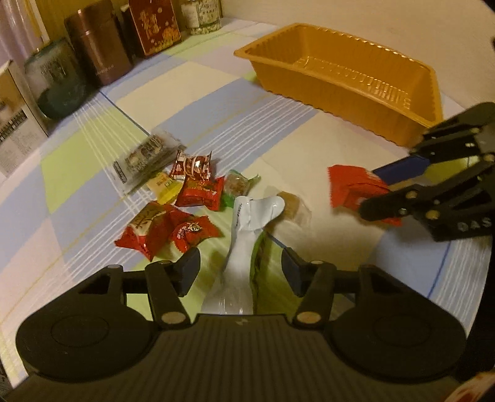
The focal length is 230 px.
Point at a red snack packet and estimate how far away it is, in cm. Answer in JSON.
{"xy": [147, 233], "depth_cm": 17.1}
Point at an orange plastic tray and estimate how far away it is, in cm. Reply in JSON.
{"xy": [358, 80], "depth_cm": 32.0}
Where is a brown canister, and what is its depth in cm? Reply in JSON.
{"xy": [95, 32], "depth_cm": 30.3}
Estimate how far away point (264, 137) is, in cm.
25.9
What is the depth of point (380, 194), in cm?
15.0
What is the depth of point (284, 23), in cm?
48.4
